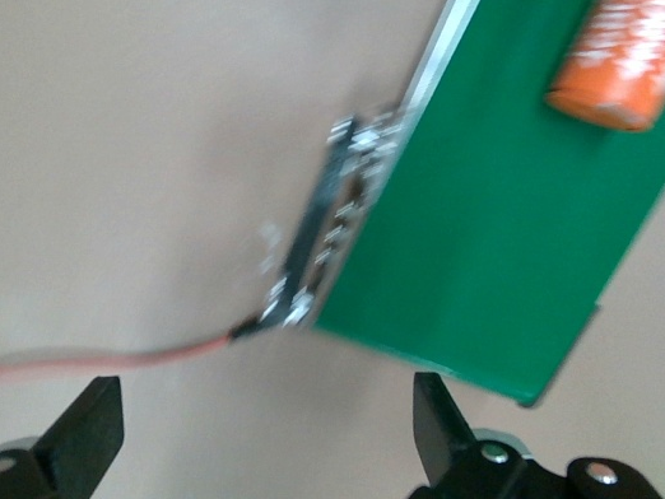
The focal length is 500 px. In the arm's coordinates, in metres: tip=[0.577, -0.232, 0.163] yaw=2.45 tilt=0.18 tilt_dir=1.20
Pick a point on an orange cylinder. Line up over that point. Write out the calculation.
Orange cylinder: pixel (638, 41)
Spot straight below the gripper: (271, 225)
Gap right in the image ~ 0.168 m
Gap up in the image ~ 0.112 m
Image right, in the arm's axes = (cos(yaw), sin(yaw)) = (cos(2.45), sin(2.45)) = (-0.770, 0.638)
Image up, in the arm's axes = (-sin(yaw), cos(yaw)) = (-0.638, -0.770)
Move = gap right * image right + gap up * image up = 0.168 * (-0.770, 0.638) + 0.112 * (-0.638, -0.770) = (-0.201, 0.021) m
Target = tip + move = (0.577, -0.232) + (-0.201, 0.021) = (0.376, -0.211) m
Distance to move = sqrt((-0.201)**2 + 0.021**2) = 0.202 m
Lined up to begin with (within 0.02 m)? 0.202 >= 0.02, so no
